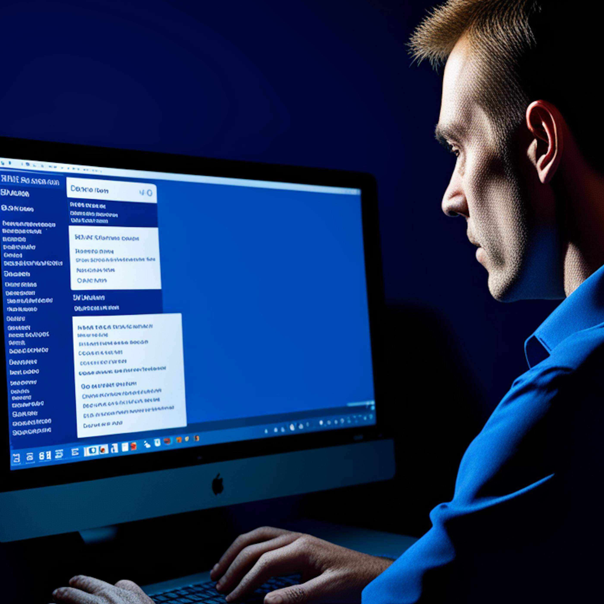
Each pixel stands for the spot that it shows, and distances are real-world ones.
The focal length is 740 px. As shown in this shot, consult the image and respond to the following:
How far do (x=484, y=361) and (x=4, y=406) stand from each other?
3.24 feet

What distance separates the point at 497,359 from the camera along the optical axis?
1.54 meters

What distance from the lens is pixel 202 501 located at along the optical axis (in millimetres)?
1000

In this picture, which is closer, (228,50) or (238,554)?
(238,554)

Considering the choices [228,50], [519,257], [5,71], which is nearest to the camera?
[519,257]

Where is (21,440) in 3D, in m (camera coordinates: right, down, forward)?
(-0.32, 0.16, 0.86)

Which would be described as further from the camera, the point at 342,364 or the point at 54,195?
the point at 342,364

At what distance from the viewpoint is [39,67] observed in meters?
1.12

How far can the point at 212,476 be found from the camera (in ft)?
3.33

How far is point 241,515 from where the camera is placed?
125 centimetres

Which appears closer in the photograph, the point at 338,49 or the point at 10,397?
the point at 10,397

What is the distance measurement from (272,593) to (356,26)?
44.8 inches

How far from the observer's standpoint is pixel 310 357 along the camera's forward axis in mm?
1138

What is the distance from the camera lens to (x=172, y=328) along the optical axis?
1005 millimetres

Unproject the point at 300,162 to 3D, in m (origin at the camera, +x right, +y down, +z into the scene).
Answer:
(0.00, -0.26, 1.41)

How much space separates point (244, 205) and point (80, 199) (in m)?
0.25

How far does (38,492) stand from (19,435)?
7 cm

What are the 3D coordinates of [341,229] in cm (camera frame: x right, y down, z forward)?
(6, -12, 121)

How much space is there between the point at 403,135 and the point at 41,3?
2.45 ft

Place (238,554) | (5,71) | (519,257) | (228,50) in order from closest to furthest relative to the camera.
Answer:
(519,257)
(238,554)
(5,71)
(228,50)

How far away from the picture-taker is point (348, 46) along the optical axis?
1.50 metres

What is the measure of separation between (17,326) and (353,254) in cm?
54

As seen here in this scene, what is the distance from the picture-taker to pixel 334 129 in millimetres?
1473
